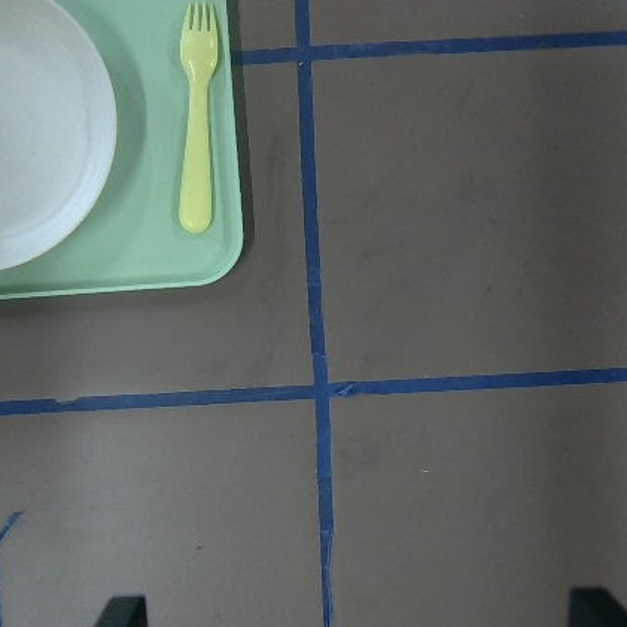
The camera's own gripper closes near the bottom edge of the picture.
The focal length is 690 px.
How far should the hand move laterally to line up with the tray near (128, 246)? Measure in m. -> Left: 0.137 m
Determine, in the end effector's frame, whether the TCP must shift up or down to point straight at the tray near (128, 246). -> Up
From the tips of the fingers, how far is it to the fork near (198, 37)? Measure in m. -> Approximately 0.423 m
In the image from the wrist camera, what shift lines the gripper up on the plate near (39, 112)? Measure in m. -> Left: 0.197 m, up: 0.195 m
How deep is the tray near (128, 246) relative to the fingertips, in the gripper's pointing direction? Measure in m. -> Approximately 0.336 m
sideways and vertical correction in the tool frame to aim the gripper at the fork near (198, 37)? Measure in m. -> Left: 0.085 m, up: 0.243 m
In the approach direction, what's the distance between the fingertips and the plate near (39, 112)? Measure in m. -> Approximately 0.339 m
